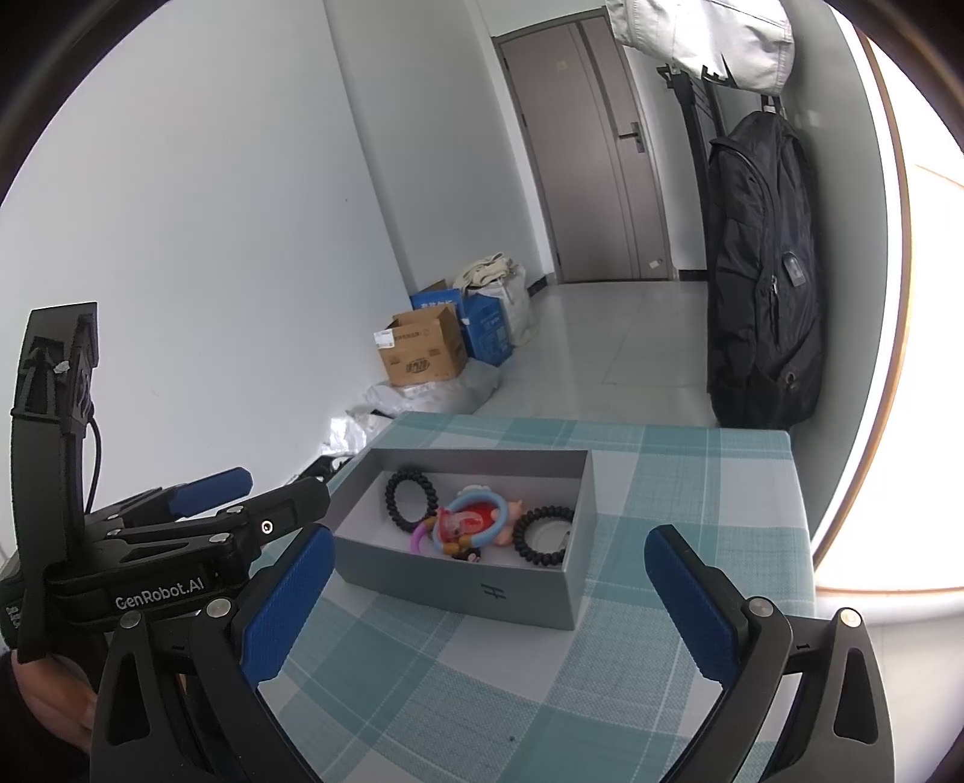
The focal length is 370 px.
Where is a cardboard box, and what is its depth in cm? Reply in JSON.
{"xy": [420, 346], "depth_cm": 120.2}
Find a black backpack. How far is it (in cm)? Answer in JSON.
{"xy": [768, 303], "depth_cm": 32.6}
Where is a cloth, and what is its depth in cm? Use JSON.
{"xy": [386, 689], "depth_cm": 17.2}
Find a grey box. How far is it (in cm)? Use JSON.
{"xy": [503, 585], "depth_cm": 17.5}
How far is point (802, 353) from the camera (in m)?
0.321
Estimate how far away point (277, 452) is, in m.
1.003
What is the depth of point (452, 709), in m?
0.157
